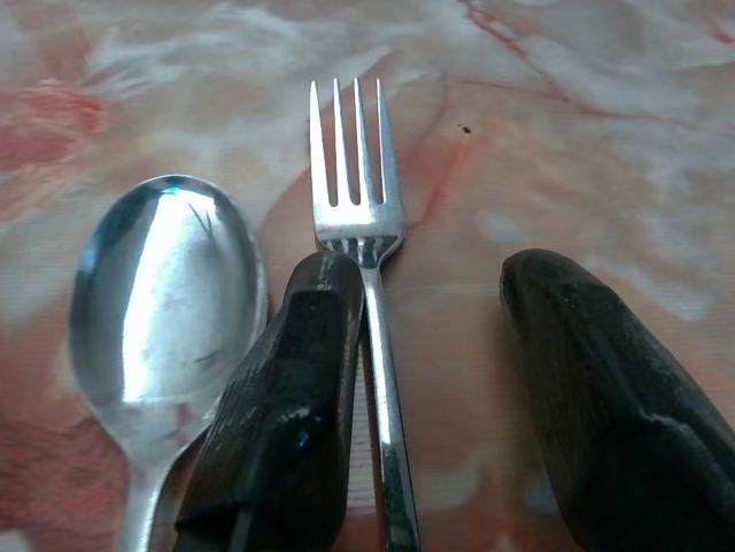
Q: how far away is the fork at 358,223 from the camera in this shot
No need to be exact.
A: 0.12 meters
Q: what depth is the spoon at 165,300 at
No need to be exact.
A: 0.10 meters
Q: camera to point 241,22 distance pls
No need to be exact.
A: 0.19 meters
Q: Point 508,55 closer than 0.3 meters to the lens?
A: yes
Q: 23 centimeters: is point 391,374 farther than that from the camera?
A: no
